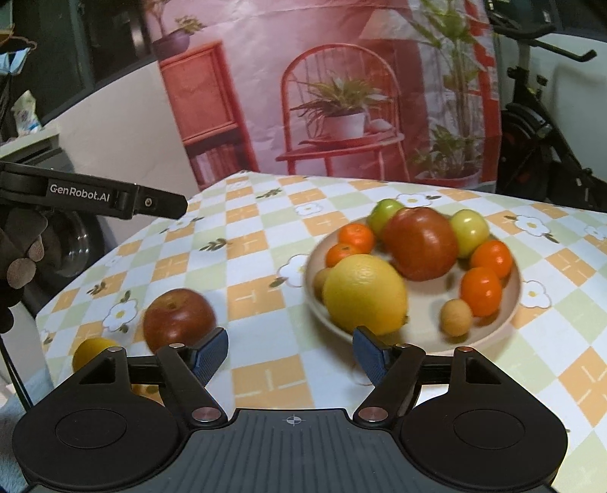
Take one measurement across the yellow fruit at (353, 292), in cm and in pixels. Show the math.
True span ≈ 6.0 cm
Edge pixels: (322, 290), (407, 298)
Span in pixels = √((407 − 322)² + (298 − 290)²) = 85 px
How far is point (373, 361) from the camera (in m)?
0.10
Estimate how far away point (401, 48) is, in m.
0.69
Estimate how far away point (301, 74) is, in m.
0.73
